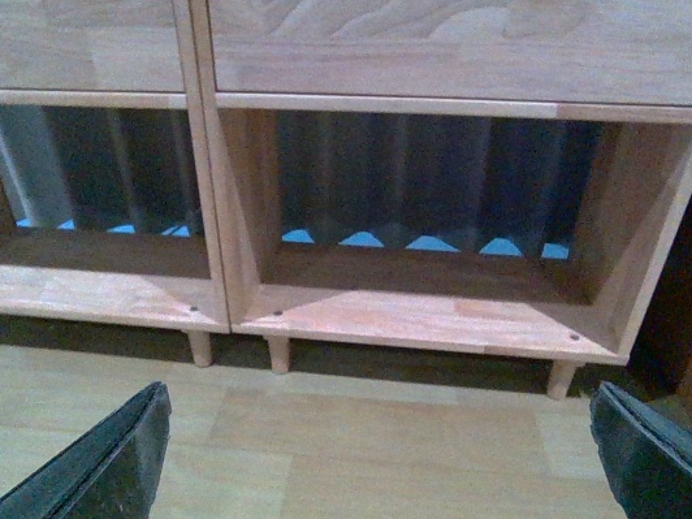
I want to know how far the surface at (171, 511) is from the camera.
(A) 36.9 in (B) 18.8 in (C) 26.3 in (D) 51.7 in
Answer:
C
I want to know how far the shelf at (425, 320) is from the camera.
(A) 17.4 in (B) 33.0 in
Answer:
B
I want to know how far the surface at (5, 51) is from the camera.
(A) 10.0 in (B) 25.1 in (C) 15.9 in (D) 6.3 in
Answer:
B
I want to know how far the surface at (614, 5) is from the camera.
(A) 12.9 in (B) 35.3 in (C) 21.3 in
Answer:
C
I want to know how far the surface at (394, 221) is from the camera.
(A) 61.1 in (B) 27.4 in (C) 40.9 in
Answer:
C
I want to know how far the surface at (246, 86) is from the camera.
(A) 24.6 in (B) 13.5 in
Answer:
A
